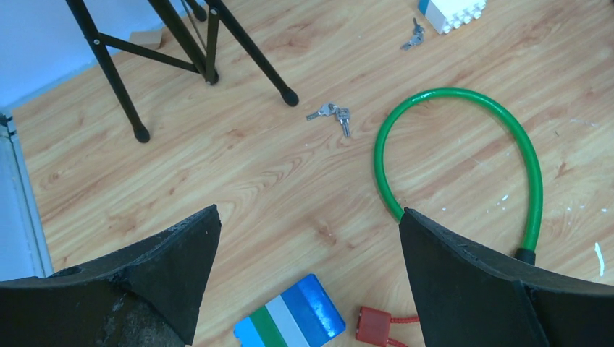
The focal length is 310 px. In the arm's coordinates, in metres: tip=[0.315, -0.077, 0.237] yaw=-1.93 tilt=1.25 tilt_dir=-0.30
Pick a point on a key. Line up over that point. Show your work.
Key: pixel (326, 110)
Going straight down, the gripper lands at: (341, 258)
Gap right in the image ≈ -0.014 m
Gap up in the image ≈ 0.192 m
Image right, in the arm's axes = (cos(yaw), sin(yaw)) = (cos(-1.93), sin(-1.93)) = (-0.352, -0.936)
Image up, in the arm's axes = (-sin(yaw), cos(yaw)) = (0.936, -0.352)
Move = gap right * image right + gap up * image up = -0.014 * (-0.352, -0.936) + 0.192 * (0.936, -0.352) = (0.185, -0.054) m
Goal = tip + move = (0.315, -0.077) + (0.185, -0.054) = (0.500, -0.131) m
Distance to move = sqrt(0.185^2 + (-0.054)^2) = 0.193 m
Lined up before moving (within 0.02 m)? 0.193 >= 0.02, so no
